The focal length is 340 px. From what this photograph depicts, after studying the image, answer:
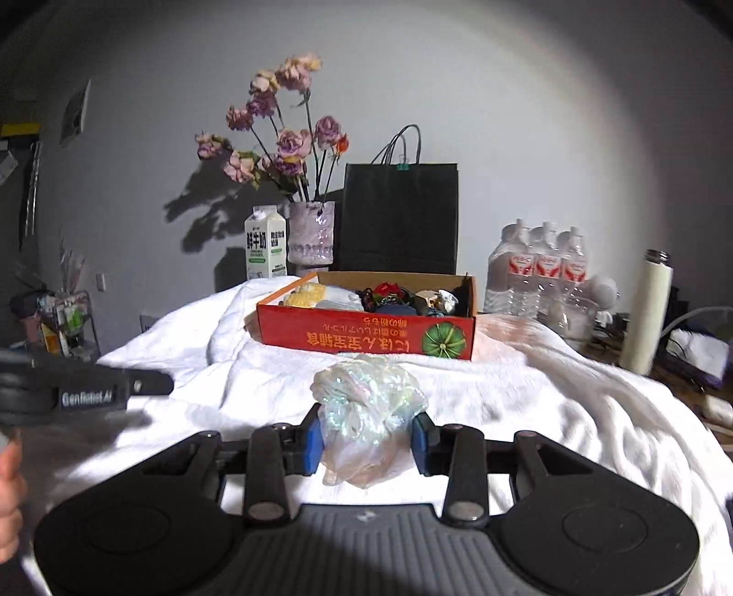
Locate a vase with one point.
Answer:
(311, 234)

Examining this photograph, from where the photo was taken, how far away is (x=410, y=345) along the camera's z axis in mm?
457

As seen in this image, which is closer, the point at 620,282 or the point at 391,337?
the point at 391,337

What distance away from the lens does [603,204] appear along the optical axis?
60.2 centimetres

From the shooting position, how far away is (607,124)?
21.01 inches

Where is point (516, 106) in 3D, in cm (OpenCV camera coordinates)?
(33.8, -50.9, 60.0)

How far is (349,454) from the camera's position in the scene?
0.402 ft

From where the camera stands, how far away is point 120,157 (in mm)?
1046

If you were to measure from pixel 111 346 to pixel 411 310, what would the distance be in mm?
1688

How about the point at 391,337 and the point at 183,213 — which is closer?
the point at 391,337

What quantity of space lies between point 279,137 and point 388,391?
0.658 metres

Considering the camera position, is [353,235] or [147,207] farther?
[147,207]

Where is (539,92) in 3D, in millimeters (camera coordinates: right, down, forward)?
(392, -545, 568)

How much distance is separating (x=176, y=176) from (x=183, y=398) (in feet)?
3.282

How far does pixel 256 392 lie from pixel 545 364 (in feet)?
1.168

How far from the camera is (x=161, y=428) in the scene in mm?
297

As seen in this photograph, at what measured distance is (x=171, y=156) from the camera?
956 millimetres

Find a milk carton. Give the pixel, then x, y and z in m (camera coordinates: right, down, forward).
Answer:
(264, 242), at (-0.235, -0.197, 0.728)

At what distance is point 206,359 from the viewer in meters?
0.470
